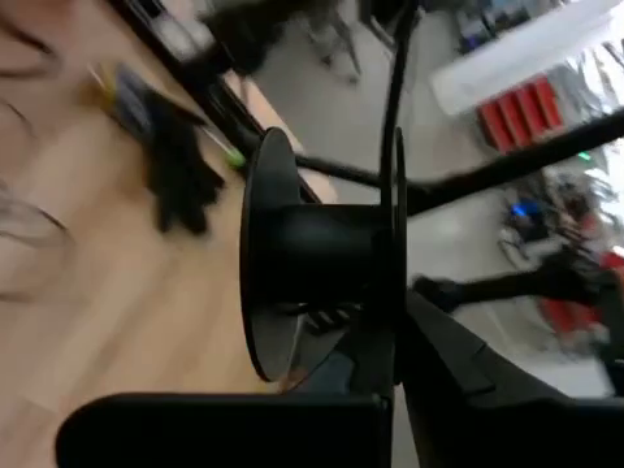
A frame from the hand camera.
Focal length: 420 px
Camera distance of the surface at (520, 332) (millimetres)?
4532 mm
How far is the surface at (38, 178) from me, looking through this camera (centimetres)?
44.1 cm
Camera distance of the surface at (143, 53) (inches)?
24.2 in
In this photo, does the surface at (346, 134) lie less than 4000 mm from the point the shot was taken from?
yes
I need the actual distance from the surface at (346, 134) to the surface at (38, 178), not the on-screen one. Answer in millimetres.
2839 mm
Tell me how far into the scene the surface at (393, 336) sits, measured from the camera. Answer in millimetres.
78 mm
